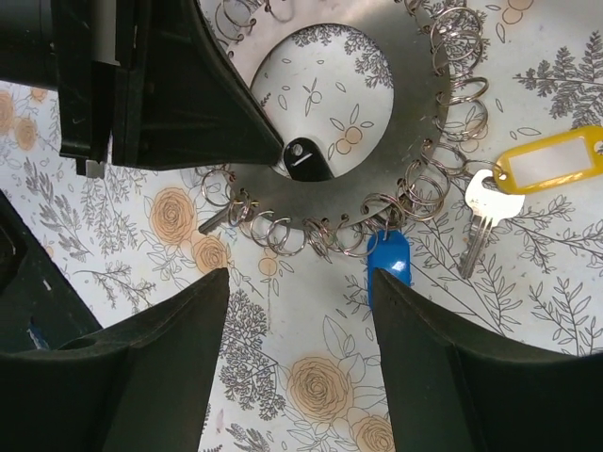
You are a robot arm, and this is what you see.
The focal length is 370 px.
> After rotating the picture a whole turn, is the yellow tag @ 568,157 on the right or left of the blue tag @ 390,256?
right
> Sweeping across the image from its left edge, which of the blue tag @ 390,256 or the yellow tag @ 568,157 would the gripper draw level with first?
the blue tag
